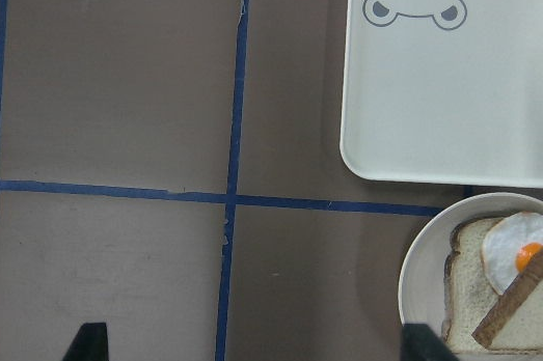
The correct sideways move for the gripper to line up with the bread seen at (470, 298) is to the right.
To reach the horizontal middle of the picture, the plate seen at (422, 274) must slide left.
